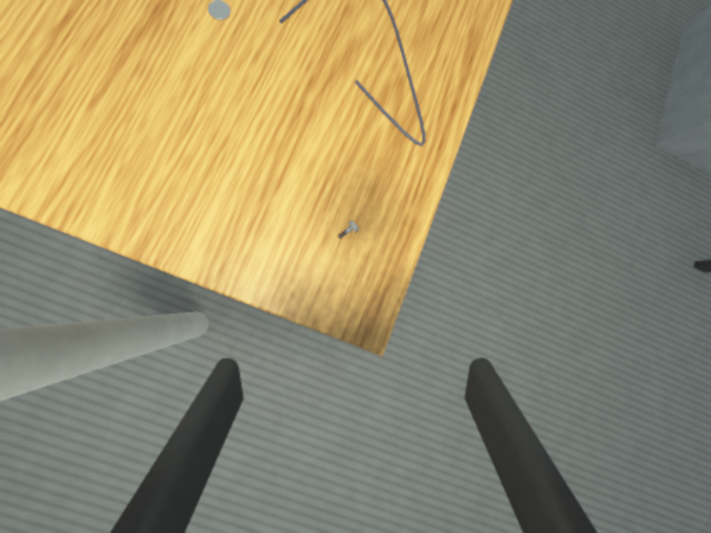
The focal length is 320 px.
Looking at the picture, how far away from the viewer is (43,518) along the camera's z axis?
3.285ft

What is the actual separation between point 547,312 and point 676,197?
3.119 ft

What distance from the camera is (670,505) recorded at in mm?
1369

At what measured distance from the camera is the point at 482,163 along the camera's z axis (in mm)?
1406

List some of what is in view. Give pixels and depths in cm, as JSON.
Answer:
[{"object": "bolt", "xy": [349, 229], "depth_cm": 34.0}, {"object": "coin", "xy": [218, 10], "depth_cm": 35.2}]

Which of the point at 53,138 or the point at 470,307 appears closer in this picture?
the point at 53,138

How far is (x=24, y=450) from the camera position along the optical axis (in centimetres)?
101.3

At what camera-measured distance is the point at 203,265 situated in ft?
1.054

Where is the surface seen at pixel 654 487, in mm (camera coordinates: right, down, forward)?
(1297, 960, 1366)

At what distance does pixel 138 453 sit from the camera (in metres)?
1.064

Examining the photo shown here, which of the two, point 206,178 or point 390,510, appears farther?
point 390,510

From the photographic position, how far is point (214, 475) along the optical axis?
43.06 inches

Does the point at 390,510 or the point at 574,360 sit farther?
the point at 574,360

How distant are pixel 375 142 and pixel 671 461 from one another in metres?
1.989

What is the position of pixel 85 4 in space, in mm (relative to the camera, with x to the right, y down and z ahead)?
(-284, -275, 331)

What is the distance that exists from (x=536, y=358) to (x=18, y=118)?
1604 millimetres

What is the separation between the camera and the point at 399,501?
1.185 meters

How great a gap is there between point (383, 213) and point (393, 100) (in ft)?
0.458
